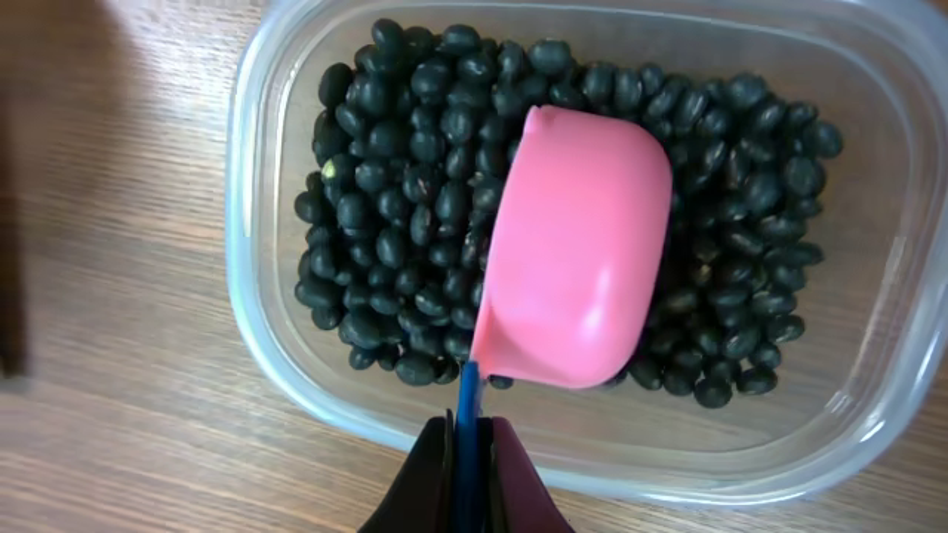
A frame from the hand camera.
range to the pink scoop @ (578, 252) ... 4 inches.
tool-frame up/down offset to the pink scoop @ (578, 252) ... Up by 1 inch.
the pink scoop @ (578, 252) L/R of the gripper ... Right.
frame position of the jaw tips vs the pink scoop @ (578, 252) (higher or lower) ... Lower.
